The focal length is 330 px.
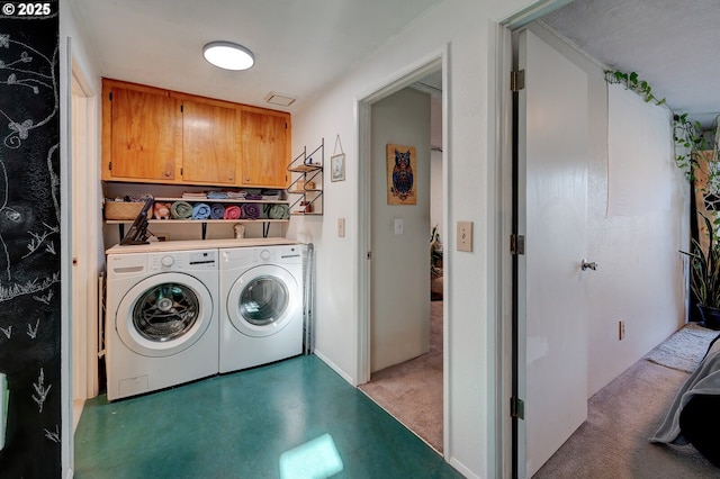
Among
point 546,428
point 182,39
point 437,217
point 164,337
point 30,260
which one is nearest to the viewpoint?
point 30,260

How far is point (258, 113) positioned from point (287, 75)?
2.58ft

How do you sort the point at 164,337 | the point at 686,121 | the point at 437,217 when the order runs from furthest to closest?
the point at 437,217
the point at 686,121
the point at 164,337

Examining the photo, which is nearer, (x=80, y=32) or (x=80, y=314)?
(x=80, y=32)

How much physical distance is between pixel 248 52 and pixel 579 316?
8.16 ft

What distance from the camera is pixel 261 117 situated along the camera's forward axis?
3.10 m

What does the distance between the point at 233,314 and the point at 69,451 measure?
1155 mm

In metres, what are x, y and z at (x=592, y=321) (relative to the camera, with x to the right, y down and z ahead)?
(1.47, 0.52, 2.05)

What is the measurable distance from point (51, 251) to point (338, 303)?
169 centimetres

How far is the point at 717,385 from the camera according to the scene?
4.79ft

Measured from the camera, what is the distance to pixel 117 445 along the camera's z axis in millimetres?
1707

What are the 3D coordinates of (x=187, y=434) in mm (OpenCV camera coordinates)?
(-958, 1082, 1803)

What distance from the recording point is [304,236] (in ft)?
9.98

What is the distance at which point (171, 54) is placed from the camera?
2.09 meters

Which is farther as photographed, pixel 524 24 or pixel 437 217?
pixel 437 217

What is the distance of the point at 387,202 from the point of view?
2.56m

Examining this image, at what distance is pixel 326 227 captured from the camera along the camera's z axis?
8.72 ft

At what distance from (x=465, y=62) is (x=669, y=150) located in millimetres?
2788

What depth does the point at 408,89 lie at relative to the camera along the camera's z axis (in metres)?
2.62

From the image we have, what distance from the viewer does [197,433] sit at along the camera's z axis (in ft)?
5.94

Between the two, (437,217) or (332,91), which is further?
(437,217)

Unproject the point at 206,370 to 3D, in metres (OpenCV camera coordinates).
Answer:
(-1.14, 0.98, 2.42)

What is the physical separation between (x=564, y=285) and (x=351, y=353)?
144 centimetres
